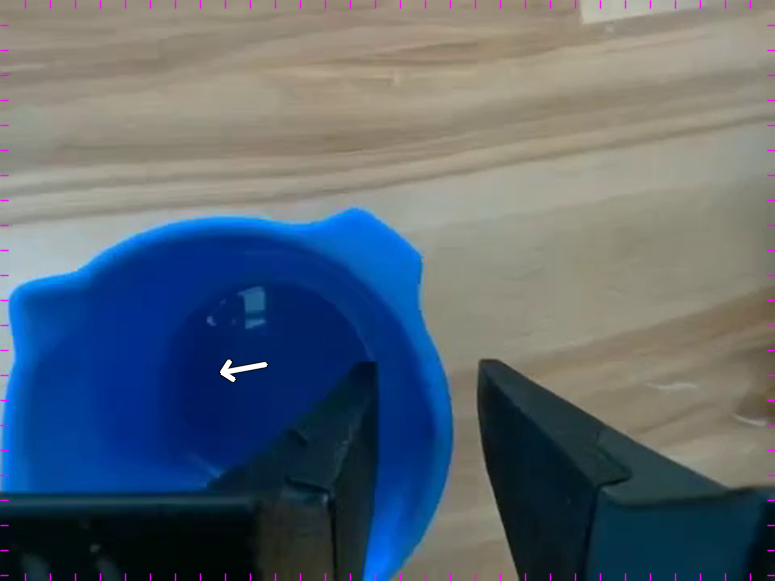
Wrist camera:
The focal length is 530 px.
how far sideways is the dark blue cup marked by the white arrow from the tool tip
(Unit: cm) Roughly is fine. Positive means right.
-5

